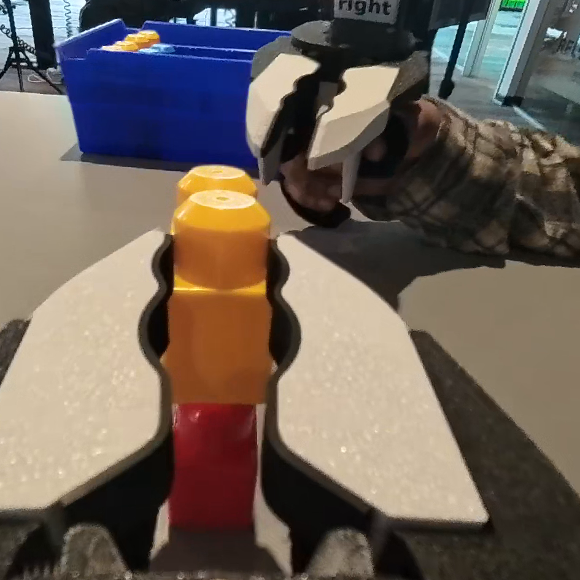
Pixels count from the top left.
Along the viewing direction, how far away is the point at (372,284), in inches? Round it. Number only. 14
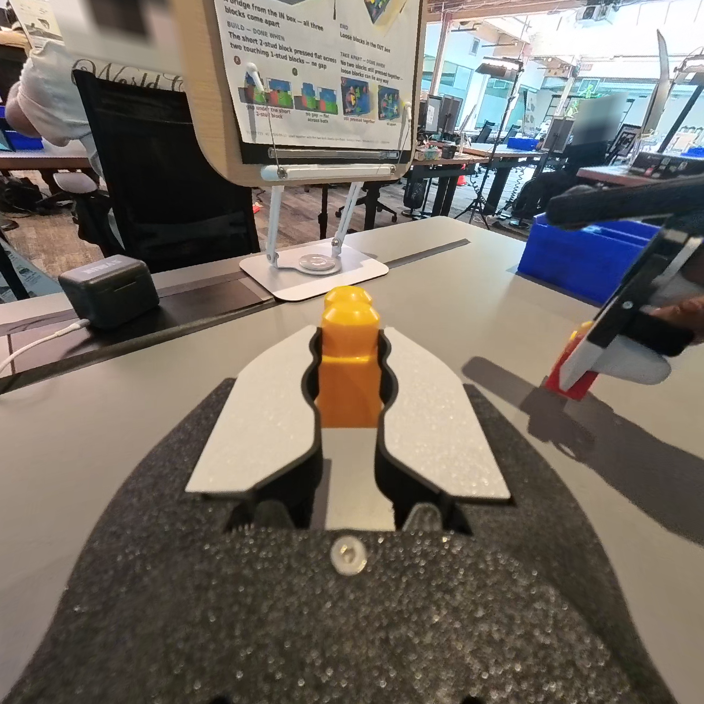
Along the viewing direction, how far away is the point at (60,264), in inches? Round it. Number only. 74
